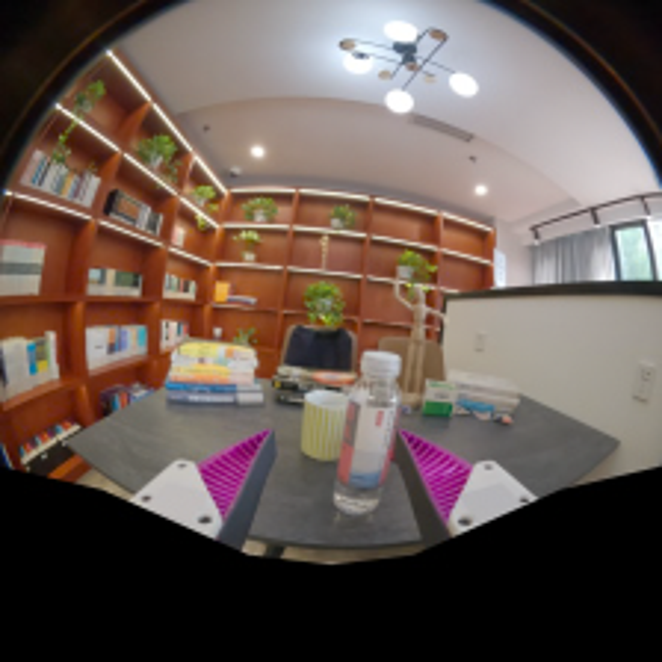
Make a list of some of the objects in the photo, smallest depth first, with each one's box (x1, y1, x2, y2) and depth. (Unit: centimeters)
clear plastic water bottle: [334, 352, 402, 514], 23.7 cm
yellow striped cup: [301, 390, 349, 461], 36.0 cm
green box: [423, 378, 458, 417], 58.8 cm
black chair: [281, 325, 358, 372], 127.1 cm
green potted plant: [189, 186, 219, 231], 199.1 cm
green potted plant: [242, 198, 278, 222], 243.4 cm
green potted plant: [233, 231, 260, 263], 246.4 cm
green potted plant: [396, 251, 437, 284], 249.3 cm
green potted plant: [304, 281, 346, 328], 251.6 cm
green potted plant: [331, 204, 355, 231], 251.8 cm
green potted plant: [233, 328, 257, 346], 262.5 cm

